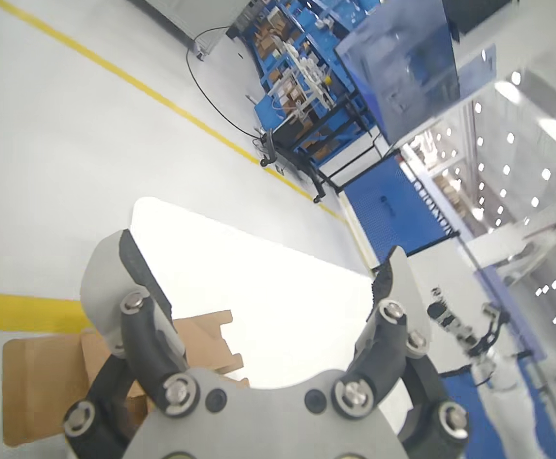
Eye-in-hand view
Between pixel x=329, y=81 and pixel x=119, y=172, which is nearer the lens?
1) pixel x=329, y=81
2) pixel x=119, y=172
2
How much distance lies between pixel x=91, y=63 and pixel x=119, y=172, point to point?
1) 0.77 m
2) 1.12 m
1
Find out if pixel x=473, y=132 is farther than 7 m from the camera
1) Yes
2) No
2
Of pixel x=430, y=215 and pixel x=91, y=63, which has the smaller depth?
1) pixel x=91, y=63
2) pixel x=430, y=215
1
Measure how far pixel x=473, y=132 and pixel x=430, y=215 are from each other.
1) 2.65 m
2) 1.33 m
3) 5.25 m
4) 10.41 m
1
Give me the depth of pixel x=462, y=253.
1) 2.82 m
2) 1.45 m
1
